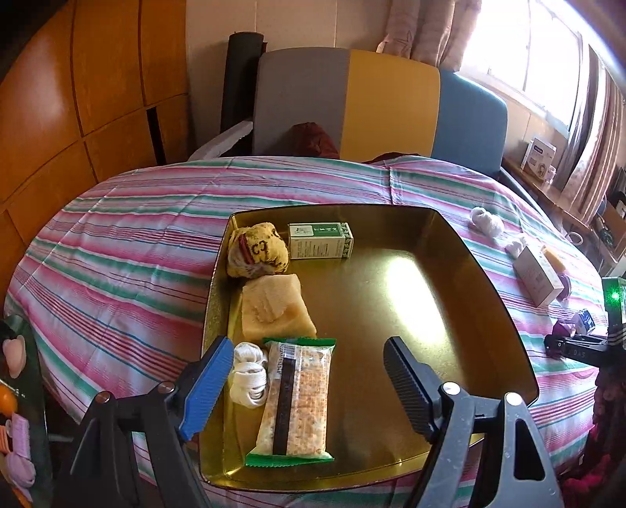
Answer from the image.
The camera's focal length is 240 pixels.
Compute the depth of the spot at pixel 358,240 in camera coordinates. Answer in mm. 316 millimeters
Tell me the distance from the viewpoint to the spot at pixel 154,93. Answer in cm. 71.6 centimeters
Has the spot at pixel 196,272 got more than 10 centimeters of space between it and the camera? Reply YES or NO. YES
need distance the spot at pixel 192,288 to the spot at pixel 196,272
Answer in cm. 2.5 centimeters
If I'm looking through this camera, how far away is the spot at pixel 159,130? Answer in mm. 833 millimeters
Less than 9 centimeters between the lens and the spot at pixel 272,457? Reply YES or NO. NO
